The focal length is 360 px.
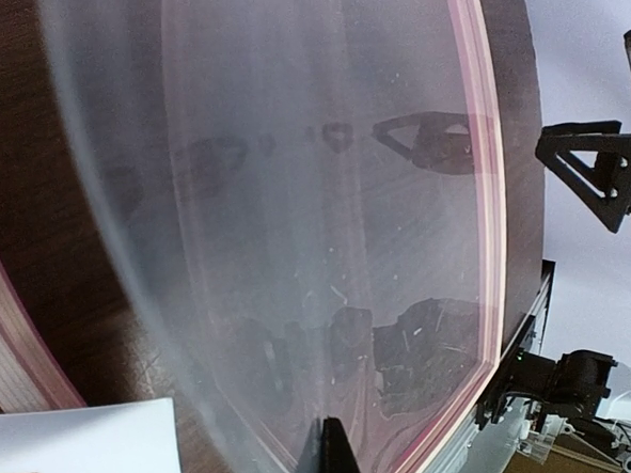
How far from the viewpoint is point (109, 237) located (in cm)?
10.3

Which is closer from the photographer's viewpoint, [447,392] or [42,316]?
[42,316]

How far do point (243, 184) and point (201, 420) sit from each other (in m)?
0.100

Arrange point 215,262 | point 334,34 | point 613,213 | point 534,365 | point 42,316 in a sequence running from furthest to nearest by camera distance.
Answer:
point 534,365 > point 613,213 > point 334,34 > point 215,262 > point 42,316

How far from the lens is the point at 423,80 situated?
207 mm

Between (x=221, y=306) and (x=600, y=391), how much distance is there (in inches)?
17.60

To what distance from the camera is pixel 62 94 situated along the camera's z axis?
0.085 meters

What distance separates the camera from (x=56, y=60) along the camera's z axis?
8.1cm

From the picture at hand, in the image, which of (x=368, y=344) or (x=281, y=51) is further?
(x=368, y=344)

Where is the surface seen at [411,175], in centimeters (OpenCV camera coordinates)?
(5.8, -3.7, 20.9)

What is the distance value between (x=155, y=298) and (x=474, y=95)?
0.863 feet

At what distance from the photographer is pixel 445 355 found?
0.279 metres

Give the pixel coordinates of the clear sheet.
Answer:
[318,194]

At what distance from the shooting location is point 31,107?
0.079 meters

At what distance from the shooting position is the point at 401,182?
0.667 feet

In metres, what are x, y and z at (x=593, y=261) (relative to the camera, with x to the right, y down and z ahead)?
(0.467, 0.037, 0.481)

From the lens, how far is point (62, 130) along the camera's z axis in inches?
3.44

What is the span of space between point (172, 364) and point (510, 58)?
1.323 feet
